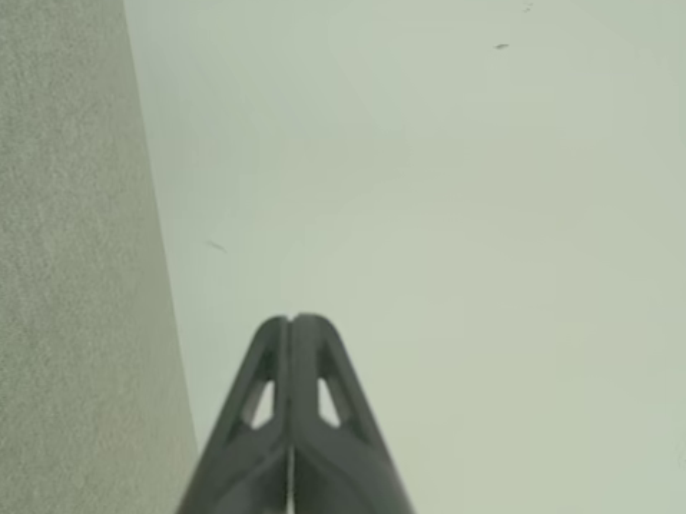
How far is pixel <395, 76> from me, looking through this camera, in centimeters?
In camera coordinates, pixel <395, 76> has a depth of 57.5 cm.
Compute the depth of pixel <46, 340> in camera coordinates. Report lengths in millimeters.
Pixel <46, 340> has a depth from the camera of 299 mm.
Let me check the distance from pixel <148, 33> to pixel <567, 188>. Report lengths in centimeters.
The actual distance between pixel <148, 33> and pixel <567, 188> is close to 36.3 cm.
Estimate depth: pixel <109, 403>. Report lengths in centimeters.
Pixel <109, 403> sits 38.2 cm from the camera.
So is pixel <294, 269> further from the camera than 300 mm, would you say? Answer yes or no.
Yes
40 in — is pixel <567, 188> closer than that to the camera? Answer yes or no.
Yes
